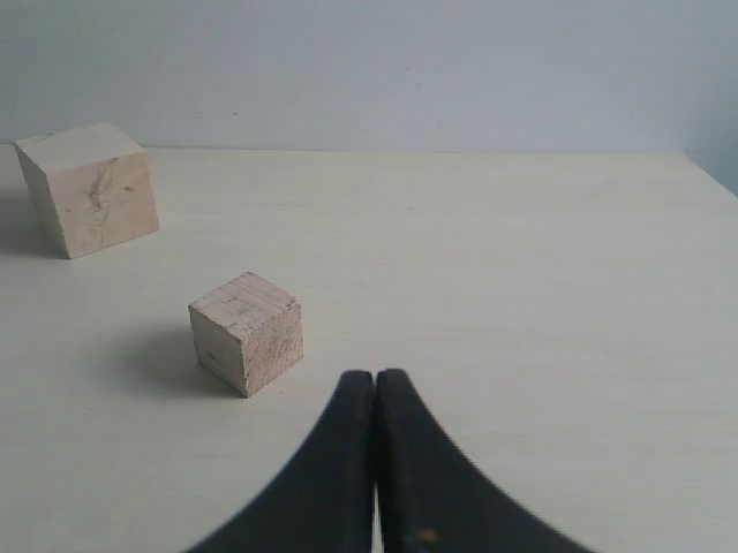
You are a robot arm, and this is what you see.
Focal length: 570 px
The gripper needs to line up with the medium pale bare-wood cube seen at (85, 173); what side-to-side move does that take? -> left by 0.219m
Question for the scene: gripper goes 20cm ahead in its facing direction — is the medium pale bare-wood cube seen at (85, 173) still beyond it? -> yep
